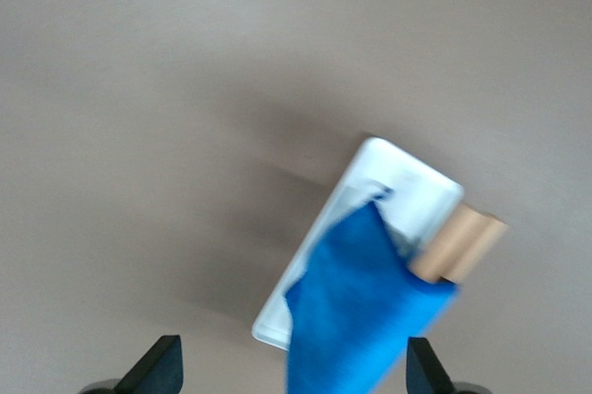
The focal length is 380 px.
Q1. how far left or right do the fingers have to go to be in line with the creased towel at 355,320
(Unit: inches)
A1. Right: 1.4 in.

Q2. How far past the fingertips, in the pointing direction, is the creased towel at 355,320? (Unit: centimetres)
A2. 10.6 cm.

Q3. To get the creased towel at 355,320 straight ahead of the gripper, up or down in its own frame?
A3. Down.

